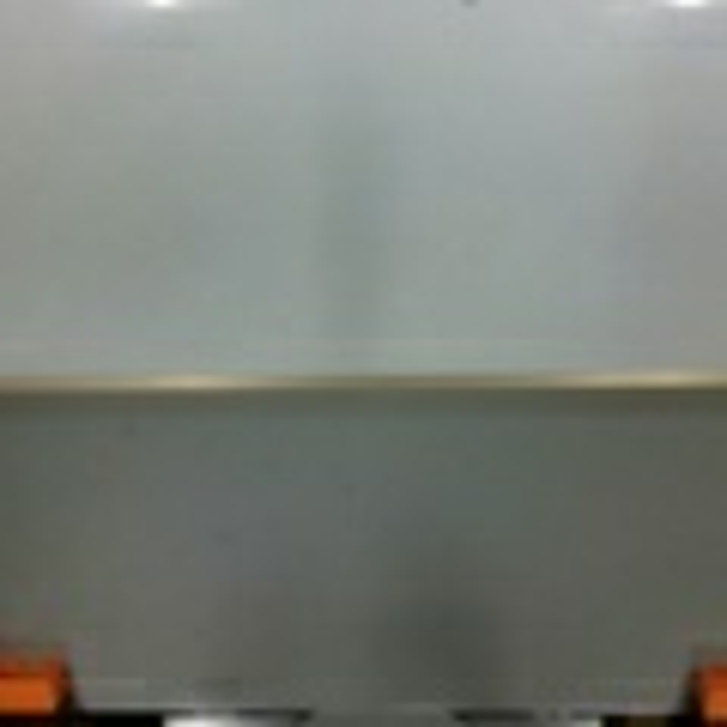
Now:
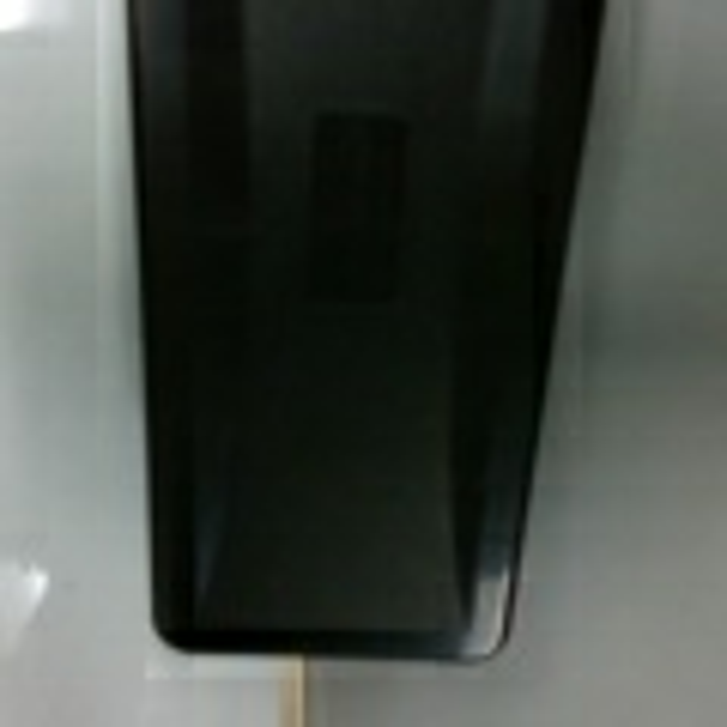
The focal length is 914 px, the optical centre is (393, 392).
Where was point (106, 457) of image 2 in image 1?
out of view
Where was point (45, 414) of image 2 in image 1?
out of view
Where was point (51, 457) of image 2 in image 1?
out of view
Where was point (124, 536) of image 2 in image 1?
out of view
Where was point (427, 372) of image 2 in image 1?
out of view
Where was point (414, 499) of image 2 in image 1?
out of view
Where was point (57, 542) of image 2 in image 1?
out of view
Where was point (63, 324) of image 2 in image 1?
out of view
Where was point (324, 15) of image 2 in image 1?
out of view
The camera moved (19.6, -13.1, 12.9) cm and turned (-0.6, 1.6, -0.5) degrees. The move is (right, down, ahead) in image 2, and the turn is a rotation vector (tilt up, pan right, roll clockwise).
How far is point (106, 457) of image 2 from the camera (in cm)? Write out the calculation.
Same point in image 1: out of view, so can't triangulate
Depth ≈ 14.9 cm
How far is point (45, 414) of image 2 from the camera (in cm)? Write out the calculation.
Same point in image 1: out of view, so can't triangulate
Depth ≈ 14.6 cm
